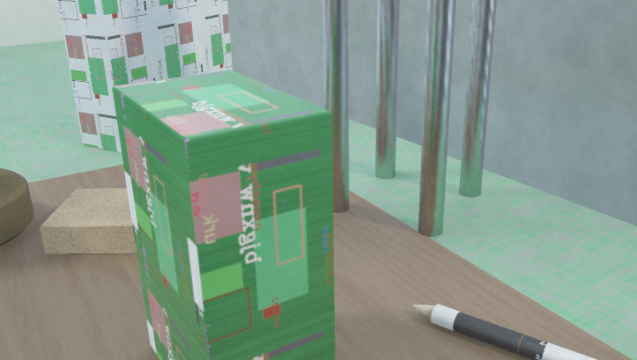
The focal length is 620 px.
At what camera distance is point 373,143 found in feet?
2.259

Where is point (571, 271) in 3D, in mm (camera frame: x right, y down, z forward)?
(175, 63, 429)

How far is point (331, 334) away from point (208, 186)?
10.5cm

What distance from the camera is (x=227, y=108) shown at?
0.864ft

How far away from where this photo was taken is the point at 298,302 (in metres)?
0.280

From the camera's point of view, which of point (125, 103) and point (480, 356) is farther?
point (480, 356)

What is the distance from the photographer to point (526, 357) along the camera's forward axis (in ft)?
1.122

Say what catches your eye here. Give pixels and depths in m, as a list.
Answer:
- marker (538, 350): 0.335 m
- box (91, 224): 0.460 m

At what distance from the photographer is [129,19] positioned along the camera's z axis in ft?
2.132

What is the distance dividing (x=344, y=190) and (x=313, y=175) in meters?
0.256

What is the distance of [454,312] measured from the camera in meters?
0.366

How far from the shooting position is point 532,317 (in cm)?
37.9

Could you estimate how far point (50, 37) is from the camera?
4.476ft

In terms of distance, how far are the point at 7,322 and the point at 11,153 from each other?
0.349 metres

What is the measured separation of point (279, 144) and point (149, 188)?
7.5 centimetres

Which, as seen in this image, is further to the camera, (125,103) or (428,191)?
(428,191)

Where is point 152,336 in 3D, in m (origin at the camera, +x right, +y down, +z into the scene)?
(-0.093, 0.088, 0.352)

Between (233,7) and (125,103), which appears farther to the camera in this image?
(233,7)
